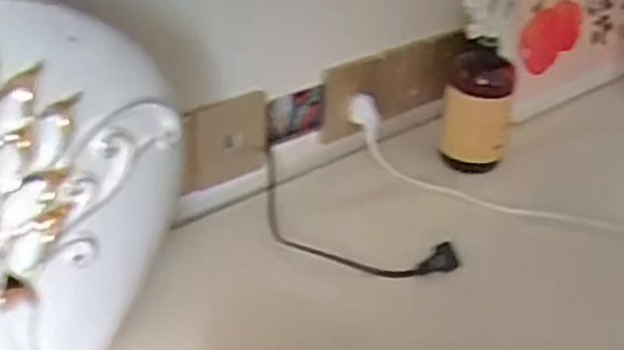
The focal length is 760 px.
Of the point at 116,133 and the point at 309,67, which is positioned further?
the point at 309,67

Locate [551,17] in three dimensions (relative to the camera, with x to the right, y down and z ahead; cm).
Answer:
(31.7, -20.8, 99.4)

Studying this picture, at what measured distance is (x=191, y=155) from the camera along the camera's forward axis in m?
0.75

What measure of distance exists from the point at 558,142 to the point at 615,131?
134mm

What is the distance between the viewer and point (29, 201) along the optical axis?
471 millimetres

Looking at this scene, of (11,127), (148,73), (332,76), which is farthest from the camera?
(332,76)

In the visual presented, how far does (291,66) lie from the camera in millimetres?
1100

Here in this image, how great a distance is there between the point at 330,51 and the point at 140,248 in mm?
451

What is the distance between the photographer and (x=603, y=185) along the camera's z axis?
3.915ft

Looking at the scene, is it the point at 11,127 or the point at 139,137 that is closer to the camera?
the point at 11,127

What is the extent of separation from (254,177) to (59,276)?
0.32 m

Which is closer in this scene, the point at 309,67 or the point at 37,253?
the point at 37,253

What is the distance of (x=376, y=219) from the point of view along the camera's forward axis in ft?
2.81

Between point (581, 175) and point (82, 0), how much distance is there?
773 mm

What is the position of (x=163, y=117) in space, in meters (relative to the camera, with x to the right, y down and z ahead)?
(-0.102, -0.039, 0.528)

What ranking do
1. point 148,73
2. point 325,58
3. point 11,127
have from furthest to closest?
point 325,58 → point 148,73 → point 11,127

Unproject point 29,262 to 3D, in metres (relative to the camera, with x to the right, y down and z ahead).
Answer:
(-0.176, 0.055, 0.482)

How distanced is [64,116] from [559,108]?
2.540ft

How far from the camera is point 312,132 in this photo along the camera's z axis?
0.87m

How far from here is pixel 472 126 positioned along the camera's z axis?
83.0cm

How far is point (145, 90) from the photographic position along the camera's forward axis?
53.3cm

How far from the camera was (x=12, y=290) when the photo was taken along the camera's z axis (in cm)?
48.8

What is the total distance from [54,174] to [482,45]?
0.51m
